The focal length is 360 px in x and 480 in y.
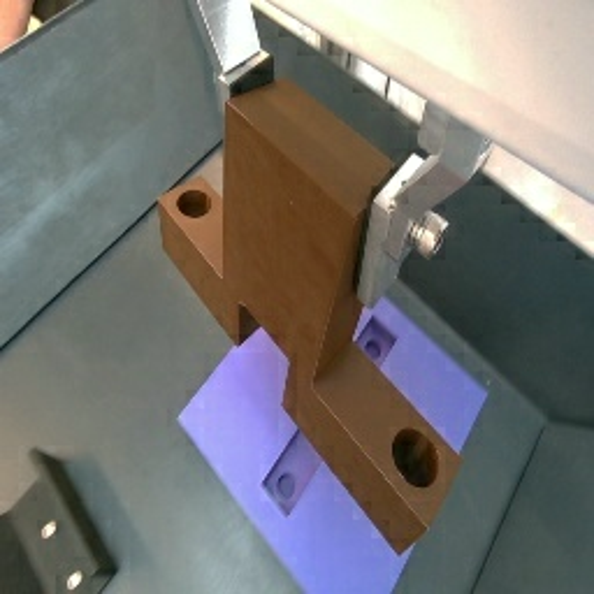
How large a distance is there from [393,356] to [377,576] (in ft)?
0.53

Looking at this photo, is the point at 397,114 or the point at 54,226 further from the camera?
the point at 54,226

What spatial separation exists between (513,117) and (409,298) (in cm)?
43.7

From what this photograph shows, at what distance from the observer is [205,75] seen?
56.2 cm

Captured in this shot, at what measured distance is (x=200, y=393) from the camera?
0.38m

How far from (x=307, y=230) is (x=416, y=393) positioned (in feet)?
0.99

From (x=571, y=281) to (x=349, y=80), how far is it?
28.0cm

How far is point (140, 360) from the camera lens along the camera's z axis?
45.1 centimetres

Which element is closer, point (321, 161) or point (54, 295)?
point (321, 161)

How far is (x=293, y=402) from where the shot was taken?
6.76 inches

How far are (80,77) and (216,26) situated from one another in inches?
18.01

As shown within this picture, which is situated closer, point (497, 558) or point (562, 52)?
point (562, 52)

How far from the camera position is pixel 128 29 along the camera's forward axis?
1.647 feet

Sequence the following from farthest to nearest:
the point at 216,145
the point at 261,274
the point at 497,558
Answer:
the point at 216,145 > the point at 497,558 > the point at 261,274

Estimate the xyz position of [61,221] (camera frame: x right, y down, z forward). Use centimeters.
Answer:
(-30.3, -7.5, 47.6)

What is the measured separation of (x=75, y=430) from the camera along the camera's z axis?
1.378 ft

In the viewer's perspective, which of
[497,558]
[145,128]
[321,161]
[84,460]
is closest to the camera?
[321,161]

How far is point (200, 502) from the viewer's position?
0.39m

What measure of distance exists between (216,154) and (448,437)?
445mm

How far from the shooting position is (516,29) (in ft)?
0.19

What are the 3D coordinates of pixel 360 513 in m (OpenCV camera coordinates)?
(0.066, 0.153, 0.337)

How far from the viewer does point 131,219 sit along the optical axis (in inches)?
20.46

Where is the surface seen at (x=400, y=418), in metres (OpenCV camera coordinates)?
(0.048, 0.040, 0.156)
